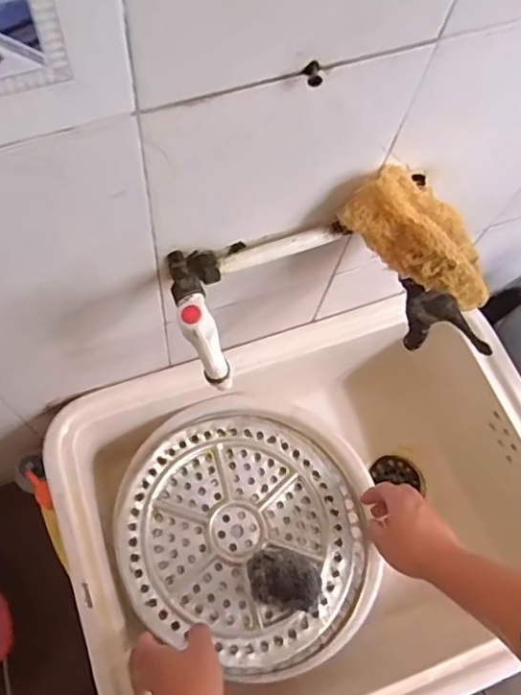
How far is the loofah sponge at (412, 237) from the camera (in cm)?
48.9
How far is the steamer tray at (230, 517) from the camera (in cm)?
69.0
